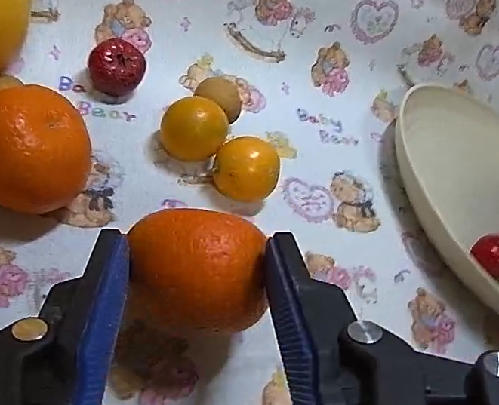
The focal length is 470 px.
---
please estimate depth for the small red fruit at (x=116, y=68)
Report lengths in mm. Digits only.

197

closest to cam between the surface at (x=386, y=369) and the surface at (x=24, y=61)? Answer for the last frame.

surface at (x=386, y=369)

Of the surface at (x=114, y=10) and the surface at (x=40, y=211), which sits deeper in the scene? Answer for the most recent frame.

surface at (x=114, y=10)

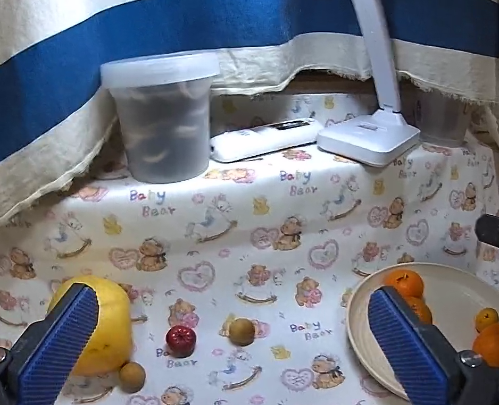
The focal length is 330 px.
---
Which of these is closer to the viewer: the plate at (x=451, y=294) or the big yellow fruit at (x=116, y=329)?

big yellow fruit

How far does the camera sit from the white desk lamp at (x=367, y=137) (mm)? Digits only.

316

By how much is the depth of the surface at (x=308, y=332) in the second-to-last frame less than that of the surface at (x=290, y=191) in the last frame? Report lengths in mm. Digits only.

210

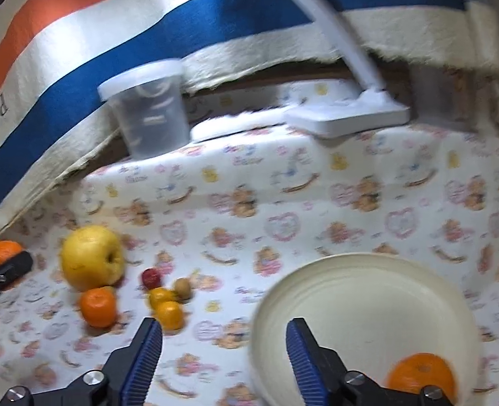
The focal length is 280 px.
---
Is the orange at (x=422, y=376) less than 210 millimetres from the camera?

Yes.

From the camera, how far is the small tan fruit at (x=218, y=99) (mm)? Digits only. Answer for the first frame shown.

211

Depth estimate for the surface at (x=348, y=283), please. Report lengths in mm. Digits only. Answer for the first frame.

201

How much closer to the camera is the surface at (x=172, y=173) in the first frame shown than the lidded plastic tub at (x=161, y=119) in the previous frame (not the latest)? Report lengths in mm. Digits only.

53

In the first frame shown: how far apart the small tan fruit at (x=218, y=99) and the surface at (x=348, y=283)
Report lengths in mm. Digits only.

103

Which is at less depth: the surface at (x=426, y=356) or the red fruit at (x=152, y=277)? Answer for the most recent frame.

surface at (x=426, y=356)

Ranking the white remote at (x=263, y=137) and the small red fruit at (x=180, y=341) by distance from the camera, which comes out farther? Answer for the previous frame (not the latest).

white remote

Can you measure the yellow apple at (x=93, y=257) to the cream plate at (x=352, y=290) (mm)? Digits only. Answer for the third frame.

285

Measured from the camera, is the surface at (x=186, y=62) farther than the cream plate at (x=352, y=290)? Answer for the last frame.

Yes.

